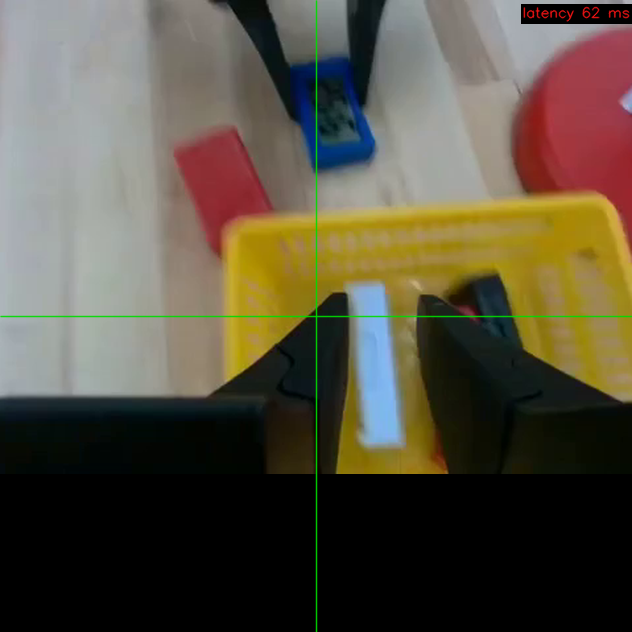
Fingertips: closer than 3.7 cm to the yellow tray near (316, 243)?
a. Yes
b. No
b
